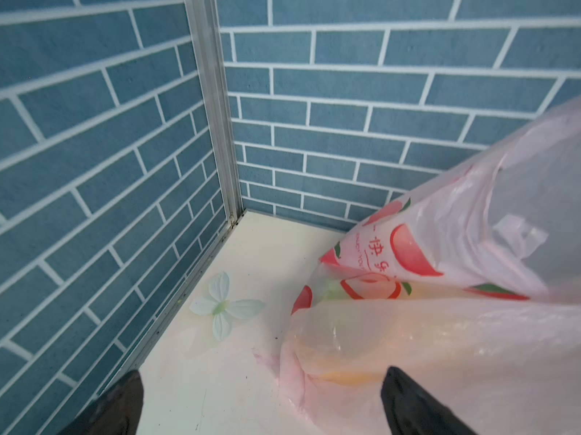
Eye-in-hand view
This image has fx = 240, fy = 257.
- If we only count the gripper's forward direction, how far is the plastic bag at (467, 268) from the fingertips? In millimeters, please. Just the number.
= 113
- In order to align with the plastic bag at (467, 268), should the arm translate left or right?
= right
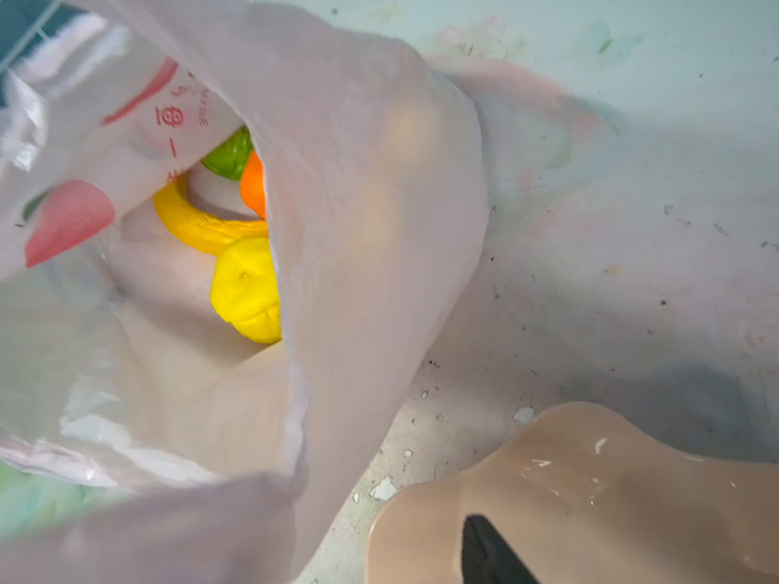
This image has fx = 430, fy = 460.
- If we only count the gripper's forward direction, how far is the yellow lemon at (243, 280) from the fingertips? In millimeters, please. Just the number.
= 184
- In order to align with the yellow lemon at (243, 280), should the arm translate left or right?
= left
